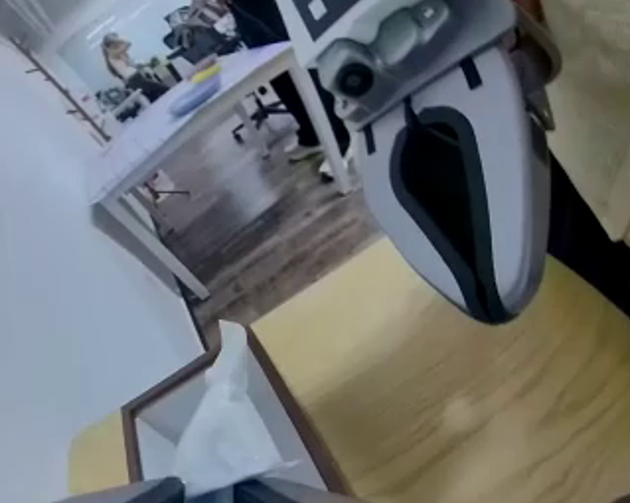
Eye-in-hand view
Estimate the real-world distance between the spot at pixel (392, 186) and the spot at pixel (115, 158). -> Around 50.9 inches, point to point.
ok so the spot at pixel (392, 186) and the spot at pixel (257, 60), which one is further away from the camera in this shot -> The spot at pixel (257, 60) is further.
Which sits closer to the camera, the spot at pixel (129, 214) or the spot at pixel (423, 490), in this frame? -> The spot at pixel (423, 490), I think.
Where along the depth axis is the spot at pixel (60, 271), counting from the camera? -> It's 19.3 inches away.
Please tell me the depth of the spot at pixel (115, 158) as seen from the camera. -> 42.3 inches.
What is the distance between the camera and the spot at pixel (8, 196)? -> That's 18.5 inches.
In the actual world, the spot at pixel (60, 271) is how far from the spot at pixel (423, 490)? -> They're about 28.2 inches apart.
